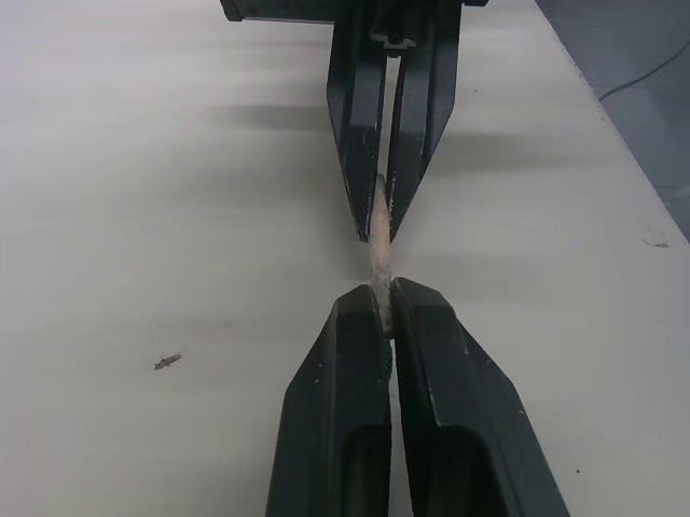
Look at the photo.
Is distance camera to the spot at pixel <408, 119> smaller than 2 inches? no
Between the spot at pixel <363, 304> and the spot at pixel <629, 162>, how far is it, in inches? 5.4
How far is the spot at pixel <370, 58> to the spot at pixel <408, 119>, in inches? 0.8
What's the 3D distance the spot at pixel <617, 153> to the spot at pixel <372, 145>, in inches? 4.1
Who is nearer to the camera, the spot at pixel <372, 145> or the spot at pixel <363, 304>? spot at pixel <363, 304>
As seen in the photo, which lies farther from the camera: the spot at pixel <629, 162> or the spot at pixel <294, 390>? spot at pixel <629, 162>
